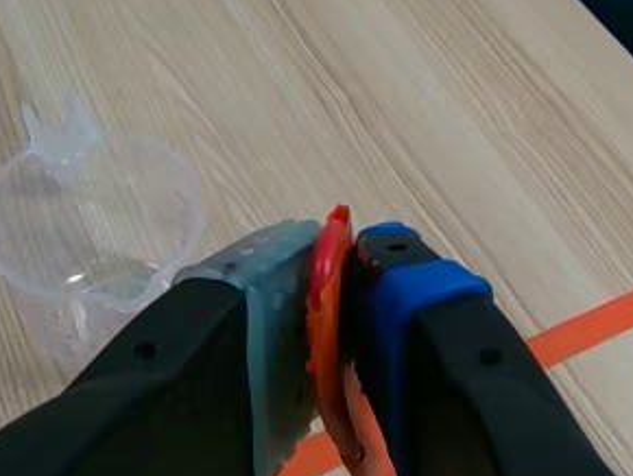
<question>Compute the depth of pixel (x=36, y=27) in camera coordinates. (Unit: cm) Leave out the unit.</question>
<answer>57</answer>
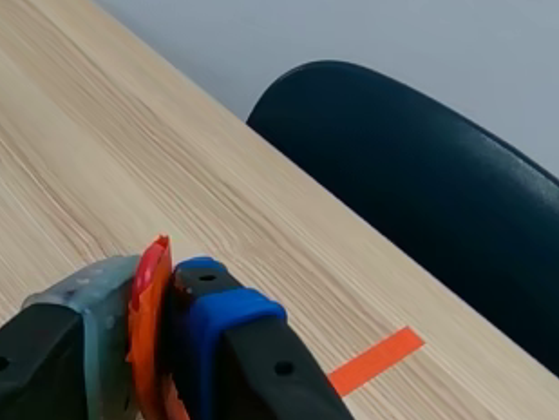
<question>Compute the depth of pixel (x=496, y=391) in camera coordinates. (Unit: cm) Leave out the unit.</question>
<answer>51</answer>
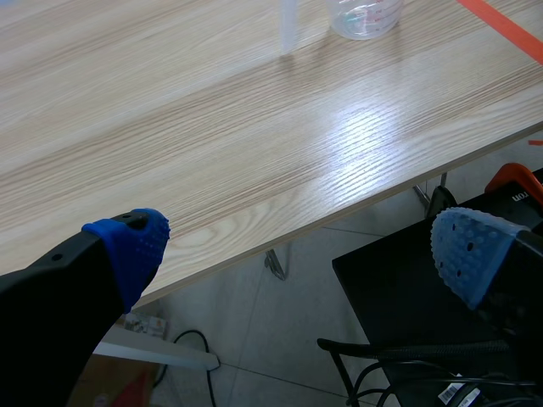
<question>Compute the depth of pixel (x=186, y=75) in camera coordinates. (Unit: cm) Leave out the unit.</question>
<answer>38</answer>
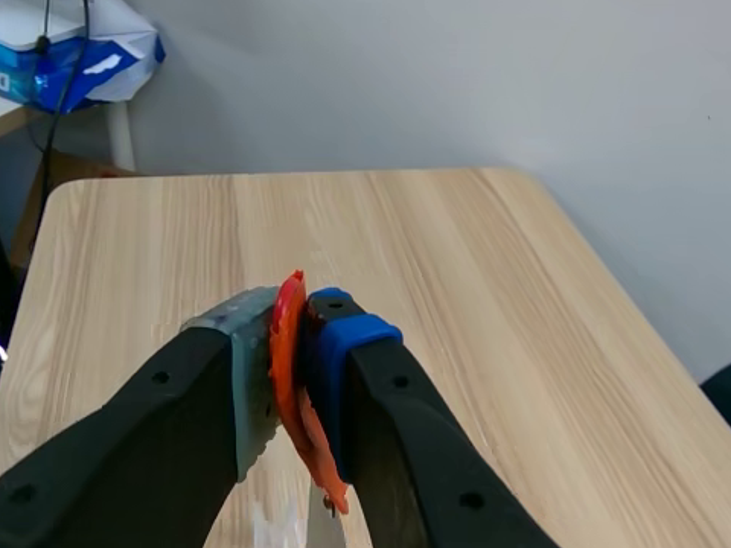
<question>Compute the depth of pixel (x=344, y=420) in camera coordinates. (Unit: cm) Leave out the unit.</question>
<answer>10</answer>
